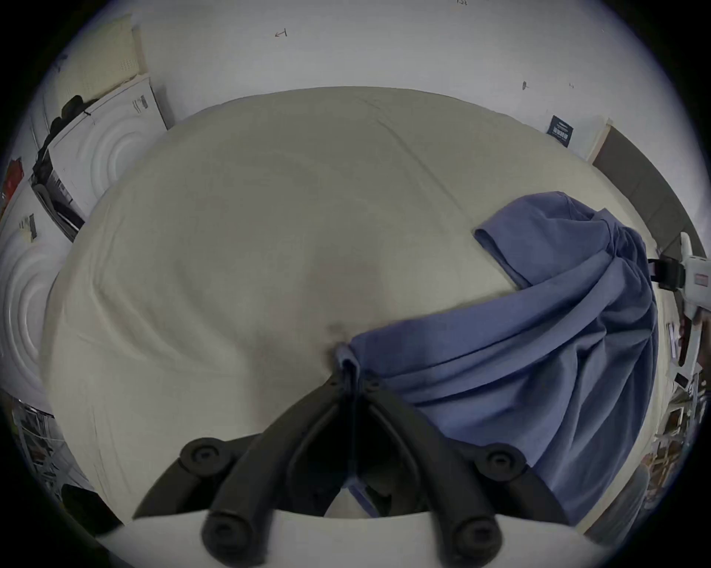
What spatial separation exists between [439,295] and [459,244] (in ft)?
0.17

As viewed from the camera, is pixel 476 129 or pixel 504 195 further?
pixel 476 129

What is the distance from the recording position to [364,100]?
0.38 m

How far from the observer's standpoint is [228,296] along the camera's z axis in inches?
5.06

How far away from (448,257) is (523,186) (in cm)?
20.3

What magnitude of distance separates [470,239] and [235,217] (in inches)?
8.03

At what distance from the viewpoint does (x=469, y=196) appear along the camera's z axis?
17.9 centimetres

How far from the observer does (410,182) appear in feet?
0.61

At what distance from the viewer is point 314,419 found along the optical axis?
2.66 inches

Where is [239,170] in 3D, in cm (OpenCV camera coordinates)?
(-14.3, -14.1, 20.6)

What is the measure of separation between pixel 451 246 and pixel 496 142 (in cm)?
34.5

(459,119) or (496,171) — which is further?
(459,119)

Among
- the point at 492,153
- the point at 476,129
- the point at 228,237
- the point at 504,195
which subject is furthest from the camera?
the point at 476,129

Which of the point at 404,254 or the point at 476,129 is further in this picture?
the point at 476,129

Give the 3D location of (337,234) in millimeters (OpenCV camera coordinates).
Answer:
(-13, -37, 151)

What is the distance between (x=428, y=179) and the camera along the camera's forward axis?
0.620 feet

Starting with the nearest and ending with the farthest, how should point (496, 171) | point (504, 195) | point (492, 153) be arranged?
point (504, 195), point (496, 171), point (492, 153)

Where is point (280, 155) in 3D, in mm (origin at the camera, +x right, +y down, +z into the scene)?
(-92, -160, 216)

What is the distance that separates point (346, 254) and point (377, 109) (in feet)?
1.25

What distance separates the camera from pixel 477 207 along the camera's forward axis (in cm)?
17.2

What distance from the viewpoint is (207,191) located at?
0.19 metres

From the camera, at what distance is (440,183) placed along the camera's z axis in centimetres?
18.7
